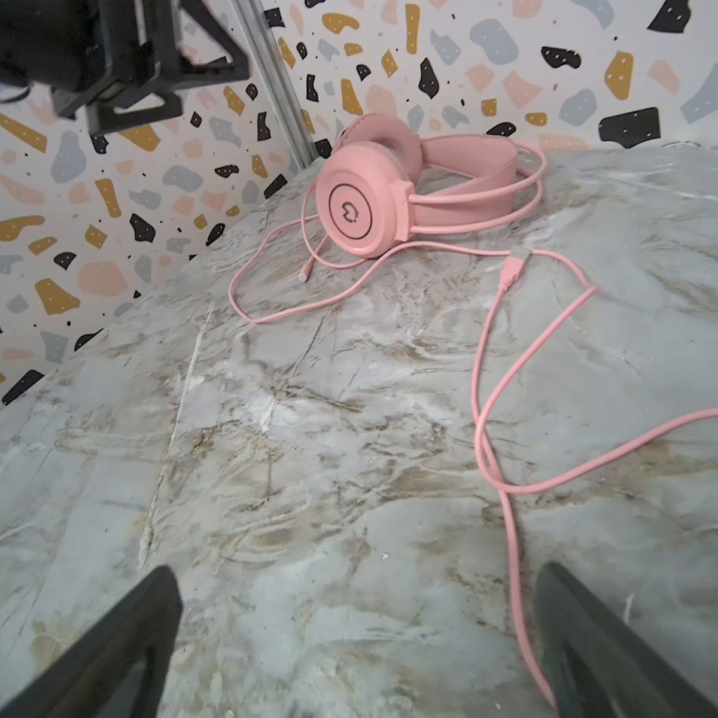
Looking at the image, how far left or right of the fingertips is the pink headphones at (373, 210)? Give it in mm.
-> 19 millimetres right.
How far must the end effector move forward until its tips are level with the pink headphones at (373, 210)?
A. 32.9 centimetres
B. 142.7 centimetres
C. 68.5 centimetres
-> A
